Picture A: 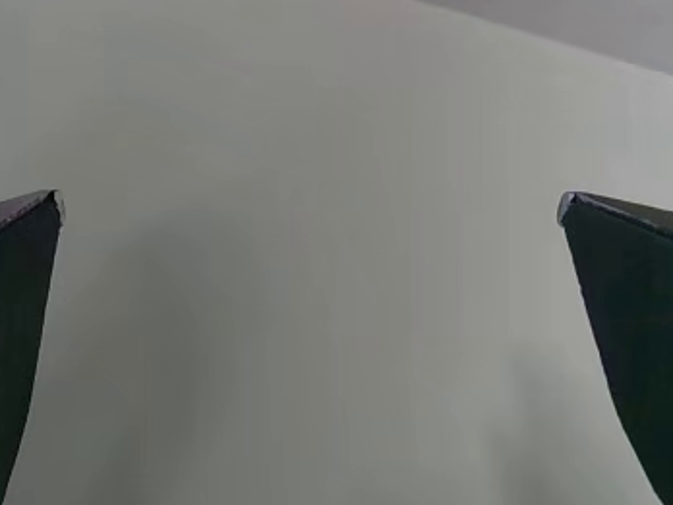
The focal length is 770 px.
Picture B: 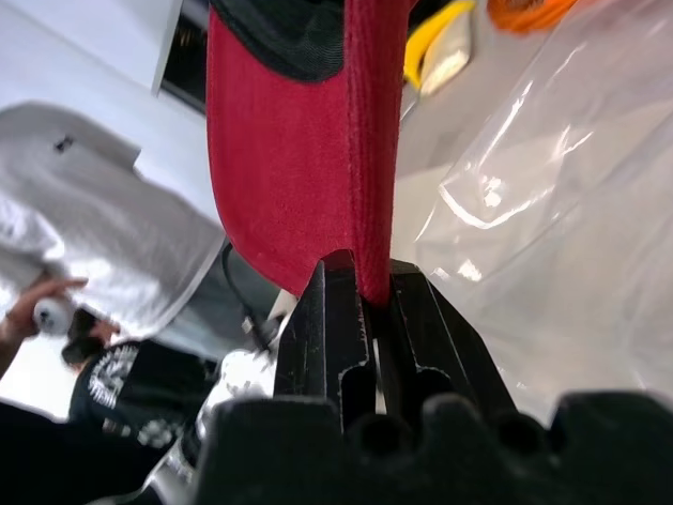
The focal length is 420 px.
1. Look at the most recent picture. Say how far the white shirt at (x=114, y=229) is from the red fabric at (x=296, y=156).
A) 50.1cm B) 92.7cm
B)
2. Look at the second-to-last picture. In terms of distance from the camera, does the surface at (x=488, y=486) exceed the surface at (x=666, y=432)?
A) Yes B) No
A)
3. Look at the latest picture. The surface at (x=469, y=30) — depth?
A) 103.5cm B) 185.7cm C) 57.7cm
C)
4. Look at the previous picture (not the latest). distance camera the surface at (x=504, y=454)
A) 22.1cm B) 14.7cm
B)
